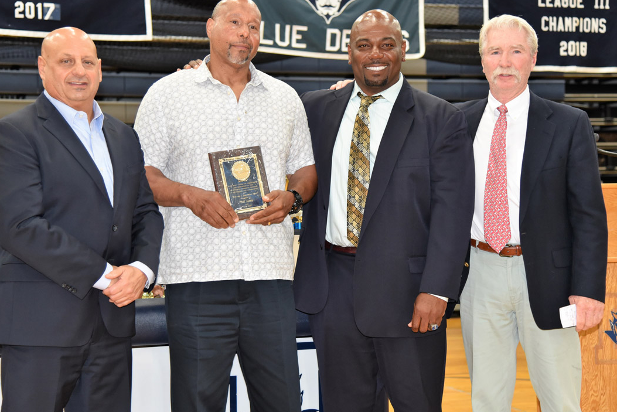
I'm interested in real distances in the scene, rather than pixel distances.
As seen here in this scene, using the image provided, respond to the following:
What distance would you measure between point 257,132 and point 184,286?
23.7 inches

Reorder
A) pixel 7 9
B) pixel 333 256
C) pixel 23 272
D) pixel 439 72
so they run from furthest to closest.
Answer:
1. pixel 439 72
2. pixel 7 9
3. pixel 333 256
4. pixel 23 272

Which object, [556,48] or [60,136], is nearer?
[60,136]

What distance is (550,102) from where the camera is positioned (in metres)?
2.61

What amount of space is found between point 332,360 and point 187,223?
2.34 ft

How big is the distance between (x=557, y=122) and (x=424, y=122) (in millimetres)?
522

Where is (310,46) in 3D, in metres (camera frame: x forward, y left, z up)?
(4.98, -0.01, 1.21)

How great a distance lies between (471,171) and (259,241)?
797 millimetres

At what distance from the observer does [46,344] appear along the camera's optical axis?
1979 mm

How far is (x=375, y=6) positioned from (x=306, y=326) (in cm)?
303

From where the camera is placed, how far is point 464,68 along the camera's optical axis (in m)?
7.20

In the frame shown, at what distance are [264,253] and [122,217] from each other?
19.7 inches

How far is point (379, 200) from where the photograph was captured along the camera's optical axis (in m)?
2.30

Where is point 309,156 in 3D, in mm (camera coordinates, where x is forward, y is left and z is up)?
(2530, -2, 190)

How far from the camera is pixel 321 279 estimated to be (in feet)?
7.78

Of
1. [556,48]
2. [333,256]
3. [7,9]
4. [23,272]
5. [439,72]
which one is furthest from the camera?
[439,72]

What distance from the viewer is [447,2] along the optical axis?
6713 mm

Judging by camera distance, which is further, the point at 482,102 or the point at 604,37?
the point at 604,37

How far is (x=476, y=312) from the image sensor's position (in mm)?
2497

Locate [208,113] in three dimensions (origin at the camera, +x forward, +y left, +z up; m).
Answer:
(2.32, 0.36, 0.33)

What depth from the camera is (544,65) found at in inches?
211

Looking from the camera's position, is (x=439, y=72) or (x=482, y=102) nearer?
(x=482, y=102)

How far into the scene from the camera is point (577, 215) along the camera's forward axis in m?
2.41
